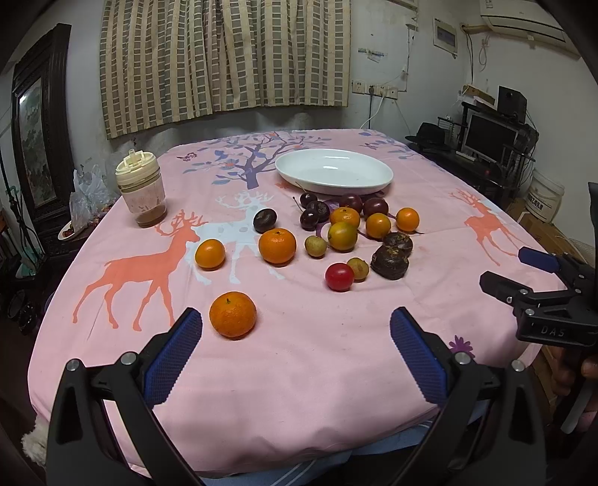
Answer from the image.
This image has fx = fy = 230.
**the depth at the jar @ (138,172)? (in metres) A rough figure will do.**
0.29 m

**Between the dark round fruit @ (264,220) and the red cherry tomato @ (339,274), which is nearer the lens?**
the red cherry tomato

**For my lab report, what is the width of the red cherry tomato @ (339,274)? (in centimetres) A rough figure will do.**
3 cm

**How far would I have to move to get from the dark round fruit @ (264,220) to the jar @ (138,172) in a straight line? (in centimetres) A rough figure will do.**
22 cm

